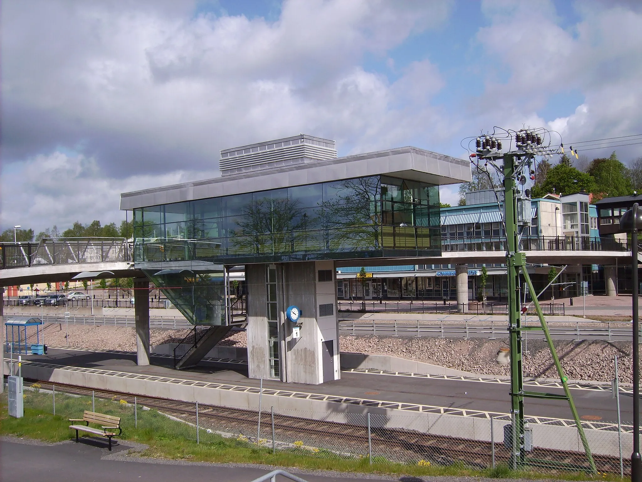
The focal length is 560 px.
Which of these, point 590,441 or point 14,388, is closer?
point 590,441

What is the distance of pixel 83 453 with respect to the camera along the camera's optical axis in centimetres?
1552

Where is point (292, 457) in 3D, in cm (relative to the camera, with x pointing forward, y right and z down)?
(1512, -78, 582)

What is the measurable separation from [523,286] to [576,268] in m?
11.8

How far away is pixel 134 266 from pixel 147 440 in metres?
14.3

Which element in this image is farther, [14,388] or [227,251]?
[227,251]

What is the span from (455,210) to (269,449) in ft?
153

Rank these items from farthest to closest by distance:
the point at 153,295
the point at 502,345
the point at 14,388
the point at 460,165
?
the point at 153,295 > the point at 502,345 > the point at 460,165 > the point at 14,388

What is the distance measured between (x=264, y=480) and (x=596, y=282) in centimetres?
6148

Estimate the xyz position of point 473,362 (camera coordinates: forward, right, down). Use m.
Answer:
(28.36, 7.72, 6.12)

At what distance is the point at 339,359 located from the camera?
26.1 m

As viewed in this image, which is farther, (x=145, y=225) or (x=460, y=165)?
(x=145, y=225)

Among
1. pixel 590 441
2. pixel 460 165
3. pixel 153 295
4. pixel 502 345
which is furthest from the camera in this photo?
pixel 153 295

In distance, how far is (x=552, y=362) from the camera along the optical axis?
85.3ft

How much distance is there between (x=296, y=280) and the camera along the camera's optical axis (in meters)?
25.6

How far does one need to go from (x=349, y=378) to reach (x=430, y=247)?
285 inches

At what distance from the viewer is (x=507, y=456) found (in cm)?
1474

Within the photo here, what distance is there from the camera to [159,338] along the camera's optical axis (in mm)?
44750

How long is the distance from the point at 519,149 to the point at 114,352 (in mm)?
34337

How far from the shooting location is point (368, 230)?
22.7m

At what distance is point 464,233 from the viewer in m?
57.8

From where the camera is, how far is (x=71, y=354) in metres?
41.0

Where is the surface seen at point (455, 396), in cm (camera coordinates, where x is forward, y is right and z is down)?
(2195, 525, 608)
